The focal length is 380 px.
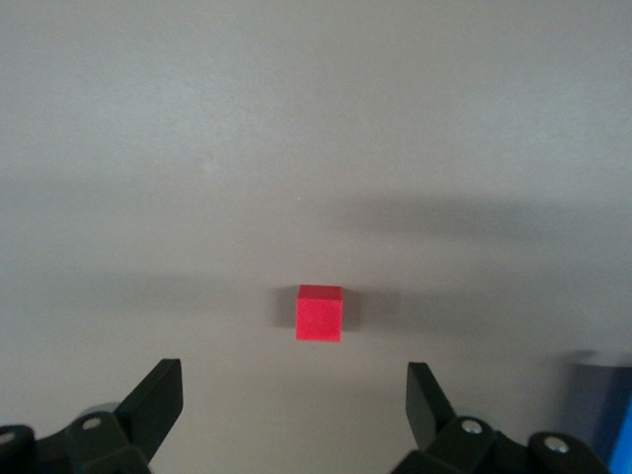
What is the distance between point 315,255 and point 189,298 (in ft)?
0.370

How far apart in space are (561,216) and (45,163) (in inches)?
16.13

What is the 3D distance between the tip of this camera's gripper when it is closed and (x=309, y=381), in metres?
0.177

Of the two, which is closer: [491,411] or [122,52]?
[122,52]

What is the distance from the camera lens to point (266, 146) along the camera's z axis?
0.968ft

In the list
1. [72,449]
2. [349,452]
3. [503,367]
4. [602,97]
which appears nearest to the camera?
[72,449]

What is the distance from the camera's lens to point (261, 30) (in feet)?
0.913

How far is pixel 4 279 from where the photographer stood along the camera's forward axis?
32.2 cm

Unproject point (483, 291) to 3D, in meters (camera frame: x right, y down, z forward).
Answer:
(0.134, 0.041, 0.311)

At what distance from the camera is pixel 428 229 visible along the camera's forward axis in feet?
0.994

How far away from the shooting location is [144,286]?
0.320m

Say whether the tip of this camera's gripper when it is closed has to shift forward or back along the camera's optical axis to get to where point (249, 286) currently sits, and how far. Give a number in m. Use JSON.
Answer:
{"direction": "forward", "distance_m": 0.153}

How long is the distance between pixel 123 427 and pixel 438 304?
256mm

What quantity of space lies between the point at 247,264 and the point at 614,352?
1.025 ft

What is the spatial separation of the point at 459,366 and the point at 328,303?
0.136 metres

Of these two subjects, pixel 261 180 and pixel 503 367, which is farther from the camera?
pixel 503 367

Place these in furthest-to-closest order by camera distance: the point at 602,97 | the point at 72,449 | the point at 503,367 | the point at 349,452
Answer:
1. the point at 349,452
2. the point at 503,367
3. the point at 602,97
4. the point at 72,449

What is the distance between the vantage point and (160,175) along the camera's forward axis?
30.2 cm

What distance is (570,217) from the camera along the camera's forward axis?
0.974 ft

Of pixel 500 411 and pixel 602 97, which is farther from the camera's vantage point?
pixel 500 411

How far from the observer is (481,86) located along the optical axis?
28.1 centimetres

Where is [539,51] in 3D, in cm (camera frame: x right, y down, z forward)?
(16.0, -13.8, 27.5)

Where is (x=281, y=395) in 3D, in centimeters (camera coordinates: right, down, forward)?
(-3.2, 13.5, 33.4)

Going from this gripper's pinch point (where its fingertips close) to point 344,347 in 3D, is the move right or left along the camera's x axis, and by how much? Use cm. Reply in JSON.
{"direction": "right", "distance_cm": 3.2}

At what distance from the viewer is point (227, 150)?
29.7cm

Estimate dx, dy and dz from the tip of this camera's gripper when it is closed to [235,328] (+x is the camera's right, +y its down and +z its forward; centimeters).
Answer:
(-6.0, 1.2, 16.0)

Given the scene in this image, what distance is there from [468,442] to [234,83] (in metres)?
0.274
